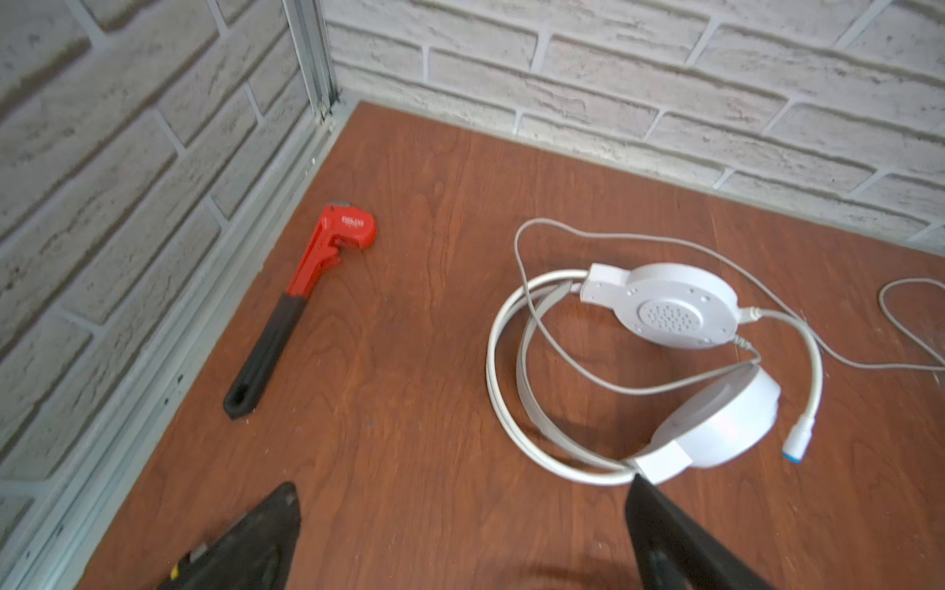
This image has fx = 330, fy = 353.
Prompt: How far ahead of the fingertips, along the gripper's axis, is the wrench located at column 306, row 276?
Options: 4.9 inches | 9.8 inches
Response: 9.8 inches

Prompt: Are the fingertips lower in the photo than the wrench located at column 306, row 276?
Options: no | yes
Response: yes

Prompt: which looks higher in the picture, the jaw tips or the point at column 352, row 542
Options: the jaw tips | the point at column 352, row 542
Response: the jaw tips

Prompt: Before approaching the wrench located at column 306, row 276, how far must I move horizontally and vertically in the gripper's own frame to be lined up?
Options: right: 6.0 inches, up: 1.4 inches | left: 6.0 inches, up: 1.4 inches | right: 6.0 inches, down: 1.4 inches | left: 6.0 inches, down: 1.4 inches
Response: left: 6.0 inches, down: 1.4 inches

